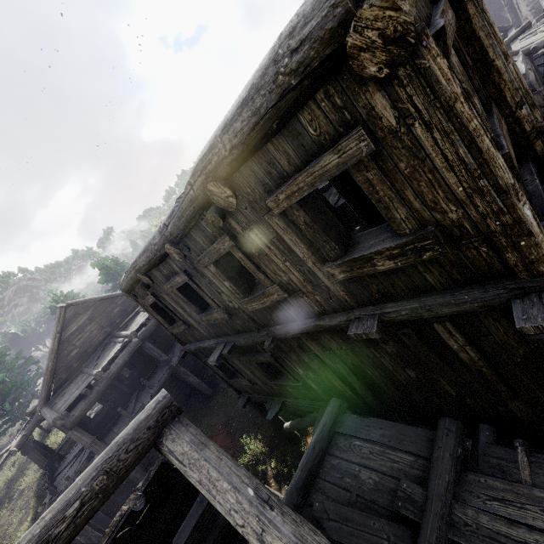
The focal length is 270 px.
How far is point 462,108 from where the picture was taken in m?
1.99

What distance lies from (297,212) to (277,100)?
3.76 ft

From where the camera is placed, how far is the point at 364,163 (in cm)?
245

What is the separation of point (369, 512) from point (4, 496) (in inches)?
1261

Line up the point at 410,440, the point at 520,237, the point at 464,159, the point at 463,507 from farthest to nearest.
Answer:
the point at 410,440 → the point at 463,507 → the point at 520,237 → the point at 464,159

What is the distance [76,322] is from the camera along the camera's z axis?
15.2 metres

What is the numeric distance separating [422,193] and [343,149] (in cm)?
79

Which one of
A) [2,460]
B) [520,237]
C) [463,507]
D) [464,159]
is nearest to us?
[464,159]

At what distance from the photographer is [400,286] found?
330 cm

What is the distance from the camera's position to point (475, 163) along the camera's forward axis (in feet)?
6.82

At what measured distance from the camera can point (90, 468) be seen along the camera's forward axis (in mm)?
3332

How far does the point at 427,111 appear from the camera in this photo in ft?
6.56

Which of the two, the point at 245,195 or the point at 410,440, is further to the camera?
the point at 410,440

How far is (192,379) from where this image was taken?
15.2m

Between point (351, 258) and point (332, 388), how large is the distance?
3.82 meters

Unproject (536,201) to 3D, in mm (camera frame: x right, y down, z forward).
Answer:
(2926, -784, 3006)

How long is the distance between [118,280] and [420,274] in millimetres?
36575

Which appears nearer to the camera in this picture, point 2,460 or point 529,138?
point 529,138

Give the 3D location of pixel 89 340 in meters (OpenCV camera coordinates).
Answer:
(-10.25, 3.85, 15.30)

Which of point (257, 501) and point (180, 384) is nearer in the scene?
point (257, 501)

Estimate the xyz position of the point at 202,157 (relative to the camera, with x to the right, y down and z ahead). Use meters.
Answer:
(-0.85, -1.40, 3.34)

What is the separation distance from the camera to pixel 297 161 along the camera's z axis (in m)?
2.78

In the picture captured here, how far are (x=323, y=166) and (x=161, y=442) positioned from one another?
3976 millimetres
